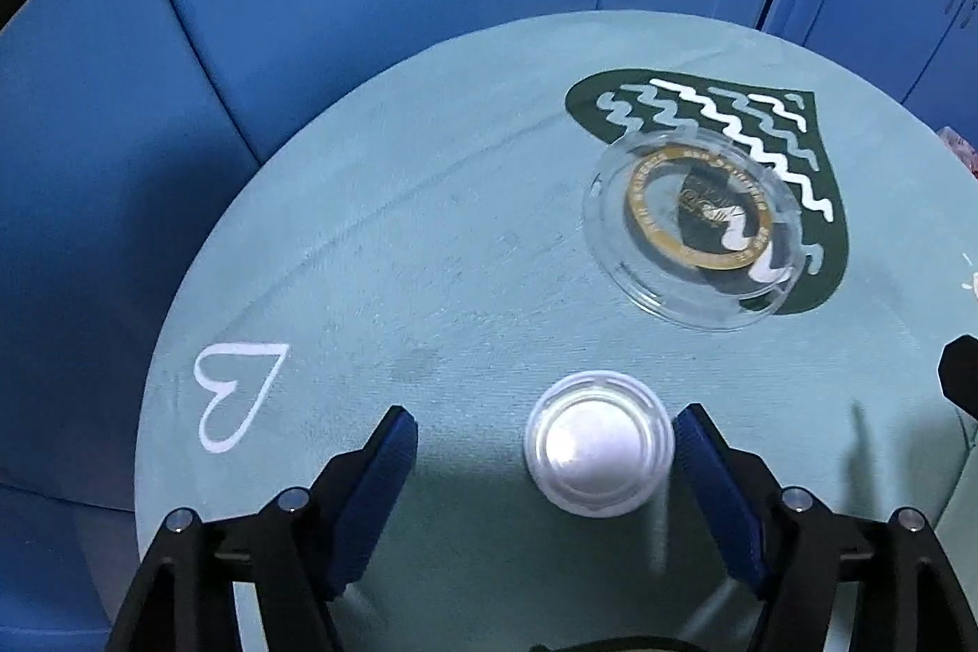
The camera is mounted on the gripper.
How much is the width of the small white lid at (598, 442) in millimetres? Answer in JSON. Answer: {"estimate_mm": 42}
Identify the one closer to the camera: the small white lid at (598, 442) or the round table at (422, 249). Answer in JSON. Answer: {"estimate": "small white lid"}
